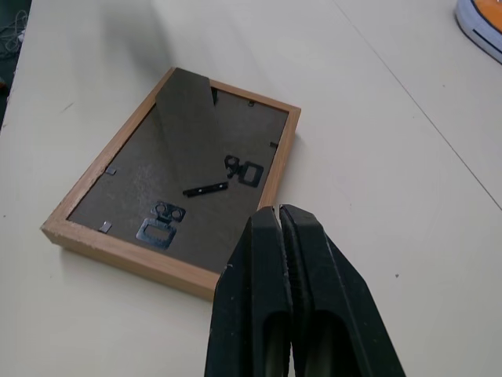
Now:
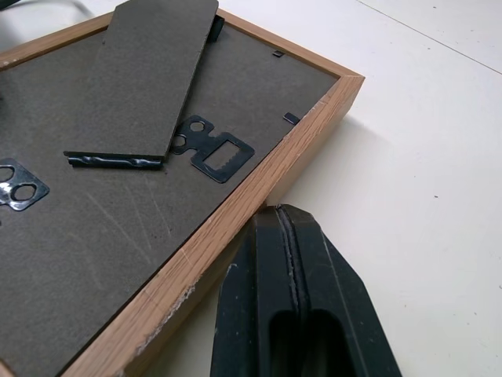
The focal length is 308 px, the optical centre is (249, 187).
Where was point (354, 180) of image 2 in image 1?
[313, 177]
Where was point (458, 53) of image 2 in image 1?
[430, 122]
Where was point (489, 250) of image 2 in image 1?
[367, 233]
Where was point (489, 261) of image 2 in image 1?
[363, 237]
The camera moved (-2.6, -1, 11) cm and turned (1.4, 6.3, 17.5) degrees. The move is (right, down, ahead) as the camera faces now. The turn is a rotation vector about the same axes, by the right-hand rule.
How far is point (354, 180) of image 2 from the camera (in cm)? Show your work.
Same point in image 1: (313, 177)
Lens distortion: small
Corrected for the turn = (313, 177) rotated by (-1.4, -6.3, -17.5) degrees = (274, 171)
Shift in x = 274 − 354 = -80 px
Pixels from centre = 274 − 249 = 25 px
Depth = (focal length × move right − pixels from centre × move ahead) ÷ shift = (308 × (-2.6) − 25 × 11) ÷ (-80) = (-800.8 − 275) ÷ (-80) = -1075.8 ÷ (-80) = 13.4 cm
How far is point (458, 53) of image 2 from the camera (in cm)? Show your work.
Same point in image 1: (430, 122)
Lens distortion: small
Corrected for the turn = (430, 122) rotated by (-1.4, -6.3, -17.5) degrees = (362, 89)
Shift in x = 362 − 458 = -96 px
Pixels from centre = 362 − 249 = 113 px
Depth = (focal length × move right − pixels from centre × move ahead) ÷ shift = (308 × (-2.6) − 113 × 11) ÷ (-96) = (-800.8 − 1243) ÷ (-96) = -2043.8 ÷ (-96) = 21.3 cm
